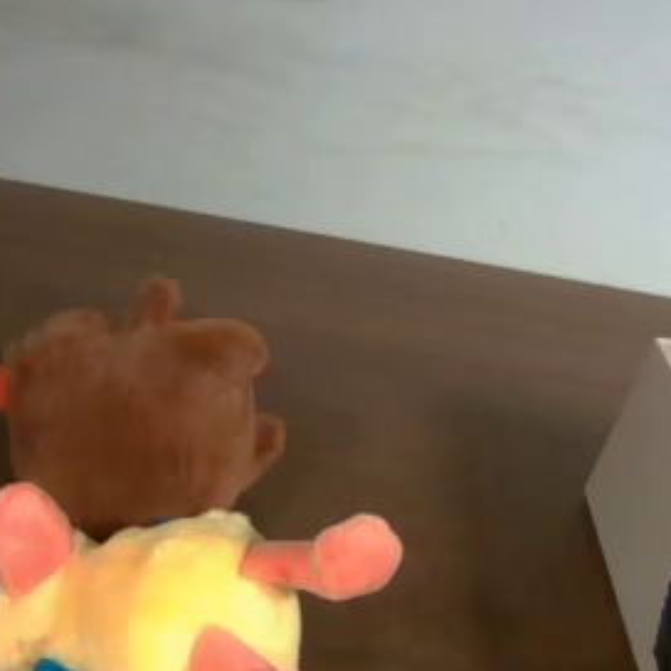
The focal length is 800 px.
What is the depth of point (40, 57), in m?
0.58
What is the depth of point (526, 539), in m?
0.37
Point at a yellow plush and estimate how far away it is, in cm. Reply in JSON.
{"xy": [146, 622], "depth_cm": 21.9}
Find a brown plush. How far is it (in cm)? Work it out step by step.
Position in the image: (141, 435)
Edge pixels: (13, 460), (265, 365)
Size in pixels = sqrt((265 - 13)^2 + (460 - 365)^2) = 269 px
Actual size ≈ 10.2 cm
Distance from the camera = focal length * actual size / size in pixels = 800 * 10.2 / 269 = 30.3 cm
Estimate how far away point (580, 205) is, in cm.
60.5
